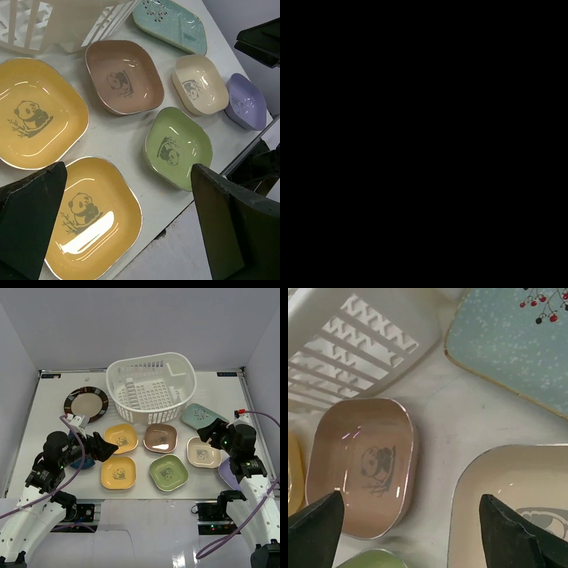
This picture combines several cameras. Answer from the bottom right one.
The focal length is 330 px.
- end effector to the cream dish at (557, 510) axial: 5.3 cm
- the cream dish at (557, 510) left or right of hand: Right
